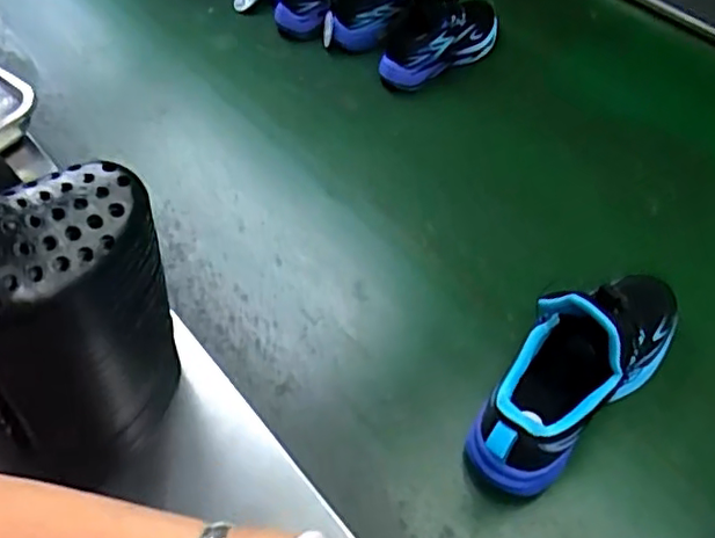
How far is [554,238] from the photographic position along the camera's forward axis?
0.79 m

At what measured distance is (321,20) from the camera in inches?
38.32

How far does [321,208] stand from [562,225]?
0.905ft

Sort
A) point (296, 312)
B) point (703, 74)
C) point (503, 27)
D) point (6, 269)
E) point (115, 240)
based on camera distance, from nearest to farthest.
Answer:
point (6, 269) < point (115, 240) < point (296, 312) < point (703, 74) < point (503, 27)

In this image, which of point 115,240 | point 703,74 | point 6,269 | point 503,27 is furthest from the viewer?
point 503,27

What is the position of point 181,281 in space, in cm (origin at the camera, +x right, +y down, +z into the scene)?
(-18.7, 1.3, 74.3)

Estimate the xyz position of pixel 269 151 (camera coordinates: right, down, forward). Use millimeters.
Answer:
(-109, -145, 861)

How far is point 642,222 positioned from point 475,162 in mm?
201

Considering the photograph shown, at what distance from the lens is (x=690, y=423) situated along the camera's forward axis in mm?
622

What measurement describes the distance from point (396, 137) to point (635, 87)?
1.040ft

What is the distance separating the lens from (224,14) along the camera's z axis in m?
1.03

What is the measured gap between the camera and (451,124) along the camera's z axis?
0.87 meters

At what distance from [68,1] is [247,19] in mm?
303

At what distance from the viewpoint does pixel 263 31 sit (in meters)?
1.01

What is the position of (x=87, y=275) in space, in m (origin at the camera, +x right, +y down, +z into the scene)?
(-0.178, 0.004, 0.462)

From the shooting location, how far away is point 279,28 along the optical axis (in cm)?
98.4

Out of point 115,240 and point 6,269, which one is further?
point 115,240

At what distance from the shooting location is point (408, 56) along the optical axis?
89.0 centimetres

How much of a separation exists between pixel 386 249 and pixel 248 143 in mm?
254

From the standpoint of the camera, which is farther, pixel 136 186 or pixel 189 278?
pixel 189 278

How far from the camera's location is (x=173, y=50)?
3.338ft

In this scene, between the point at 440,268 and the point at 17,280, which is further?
the point at 440,268

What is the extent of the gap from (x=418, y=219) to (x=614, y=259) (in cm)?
21.8
